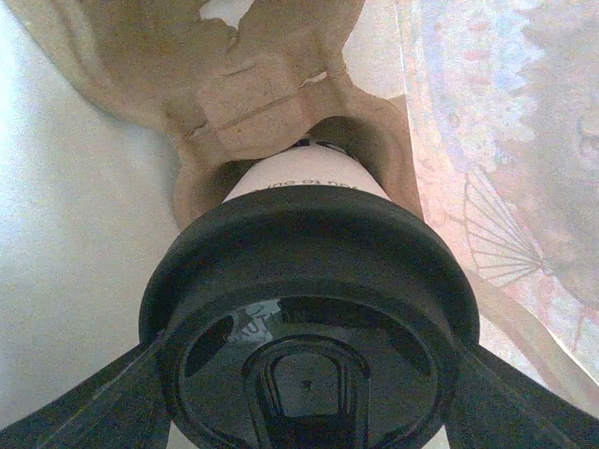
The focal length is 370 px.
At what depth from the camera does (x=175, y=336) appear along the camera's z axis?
79 mm

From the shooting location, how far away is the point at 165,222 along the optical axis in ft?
0.511

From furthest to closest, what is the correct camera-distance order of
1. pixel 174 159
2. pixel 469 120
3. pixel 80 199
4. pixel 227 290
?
pixel 469 120 → pixel 174 159 → pixel 80 199 → pixel 227 290

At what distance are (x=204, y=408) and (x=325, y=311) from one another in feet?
0.138

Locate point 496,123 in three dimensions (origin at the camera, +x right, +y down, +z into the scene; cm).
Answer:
(11.8, -6.0, 21.4)

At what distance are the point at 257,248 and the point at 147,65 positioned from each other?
10.7cm

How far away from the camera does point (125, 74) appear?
0.142m

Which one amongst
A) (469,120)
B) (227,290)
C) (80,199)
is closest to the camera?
(227,290)

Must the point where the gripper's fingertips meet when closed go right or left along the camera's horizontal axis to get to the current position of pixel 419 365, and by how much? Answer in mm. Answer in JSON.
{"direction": "right", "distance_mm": 25}

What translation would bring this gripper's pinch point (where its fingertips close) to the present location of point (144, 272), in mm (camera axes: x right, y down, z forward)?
(-64, -14, 53)

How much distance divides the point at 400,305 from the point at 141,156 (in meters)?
0.120

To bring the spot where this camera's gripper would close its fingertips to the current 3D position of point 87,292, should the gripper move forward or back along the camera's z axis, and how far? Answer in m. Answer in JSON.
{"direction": "forward", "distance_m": 0.037}

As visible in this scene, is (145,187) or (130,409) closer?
(130,409)

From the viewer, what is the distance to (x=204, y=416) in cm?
9.2

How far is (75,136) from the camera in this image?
0.129 m

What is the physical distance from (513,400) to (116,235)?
0.135 meters

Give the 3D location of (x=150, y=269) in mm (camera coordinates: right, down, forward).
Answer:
(-60, 18, 151)

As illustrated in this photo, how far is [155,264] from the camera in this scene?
153mm

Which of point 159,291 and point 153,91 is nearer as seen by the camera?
point 159,291

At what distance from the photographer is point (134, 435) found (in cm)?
8.1

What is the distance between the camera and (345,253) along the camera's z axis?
8.0cm

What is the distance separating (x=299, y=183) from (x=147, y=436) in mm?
70

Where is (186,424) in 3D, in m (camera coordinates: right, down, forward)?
(-0.028, 0.051, 0.093)

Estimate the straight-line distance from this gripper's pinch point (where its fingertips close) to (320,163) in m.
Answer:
0.056

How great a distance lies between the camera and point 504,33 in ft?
0.654
